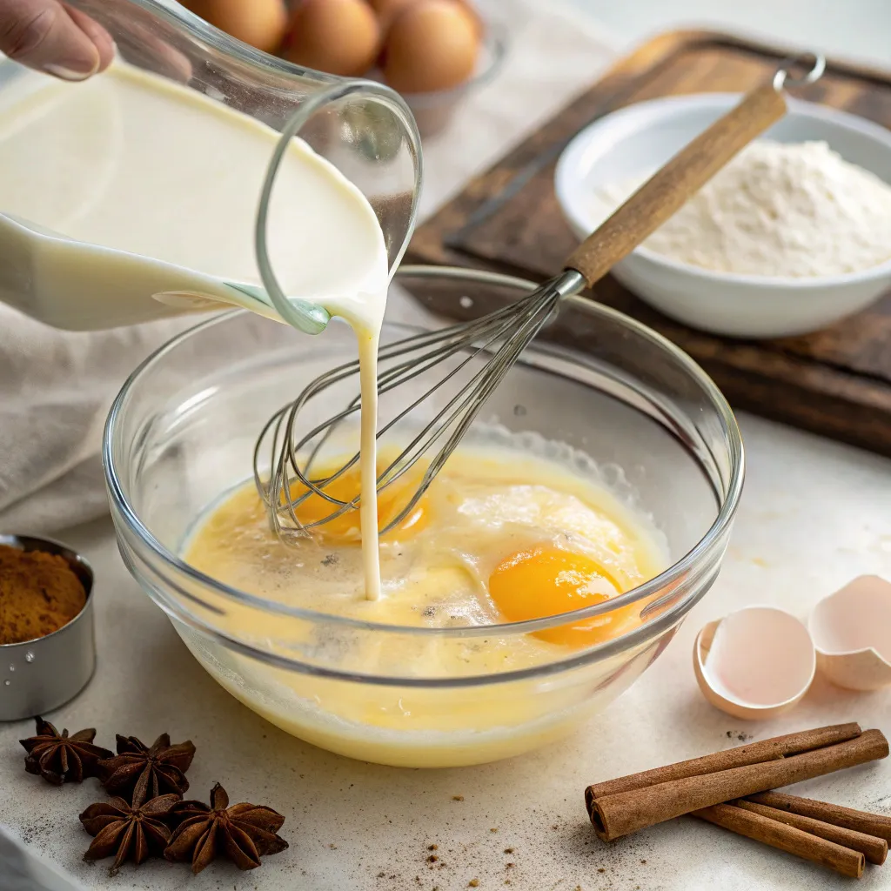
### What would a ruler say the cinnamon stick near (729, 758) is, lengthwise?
8.9 centimetres

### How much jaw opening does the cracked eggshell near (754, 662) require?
4.1 centimetres

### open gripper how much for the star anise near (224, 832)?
3.2 centimetres

